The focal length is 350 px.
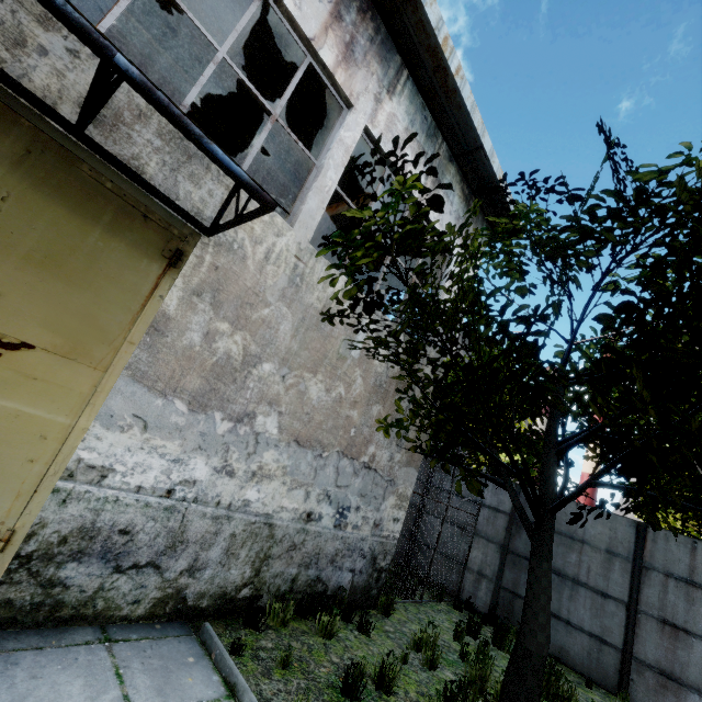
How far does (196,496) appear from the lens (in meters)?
4.49

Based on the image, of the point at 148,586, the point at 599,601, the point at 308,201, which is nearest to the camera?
the point at 148,586

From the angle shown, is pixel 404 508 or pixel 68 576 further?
pixel 404 508

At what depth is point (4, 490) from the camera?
3.21 meters

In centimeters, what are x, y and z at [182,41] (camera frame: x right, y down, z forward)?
(-401, -739, 837)

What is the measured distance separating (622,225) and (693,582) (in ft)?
28.9

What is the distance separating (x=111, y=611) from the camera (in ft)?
12.8

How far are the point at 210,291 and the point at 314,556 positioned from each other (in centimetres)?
466

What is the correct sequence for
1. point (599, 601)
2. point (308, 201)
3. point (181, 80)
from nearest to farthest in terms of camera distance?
point (308, 201)
point (599, 601)
point (181, 80)

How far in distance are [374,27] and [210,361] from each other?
656 centimetres

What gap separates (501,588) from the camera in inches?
384

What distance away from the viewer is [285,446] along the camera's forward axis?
5422 millimetres

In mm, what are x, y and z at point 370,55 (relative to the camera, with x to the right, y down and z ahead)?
(341, -5251, 6234)

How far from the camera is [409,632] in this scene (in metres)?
6.80

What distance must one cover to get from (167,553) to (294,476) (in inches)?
75.8

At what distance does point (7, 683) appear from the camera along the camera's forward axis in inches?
110

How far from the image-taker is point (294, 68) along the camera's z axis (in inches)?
313

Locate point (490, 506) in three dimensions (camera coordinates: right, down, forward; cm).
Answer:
(434, 482, 1090)

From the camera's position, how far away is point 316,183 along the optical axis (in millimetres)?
5555

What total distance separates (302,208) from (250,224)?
0.98 metres

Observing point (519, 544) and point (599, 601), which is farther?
point (519, 544)

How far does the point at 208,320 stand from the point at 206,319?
30mm

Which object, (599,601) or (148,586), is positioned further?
(599,601)
